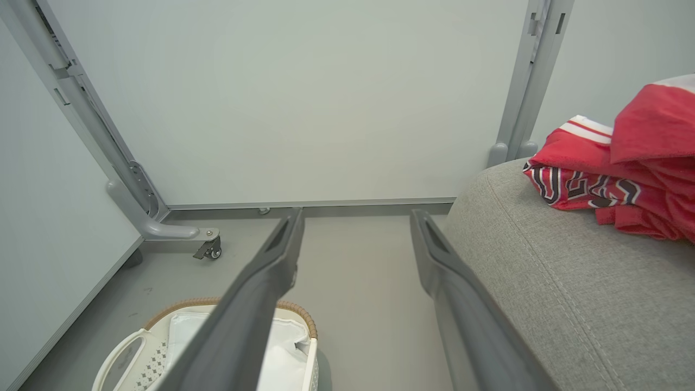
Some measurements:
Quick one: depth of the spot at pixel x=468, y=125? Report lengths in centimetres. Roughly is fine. 61 centimetres
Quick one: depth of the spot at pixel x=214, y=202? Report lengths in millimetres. 806 millimetres
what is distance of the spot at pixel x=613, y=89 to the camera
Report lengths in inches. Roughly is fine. 21 inches
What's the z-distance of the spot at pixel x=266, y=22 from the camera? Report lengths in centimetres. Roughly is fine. 52 centimetres
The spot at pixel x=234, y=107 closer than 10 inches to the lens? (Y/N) N
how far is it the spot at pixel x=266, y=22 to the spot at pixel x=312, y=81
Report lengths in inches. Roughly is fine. 6 inches
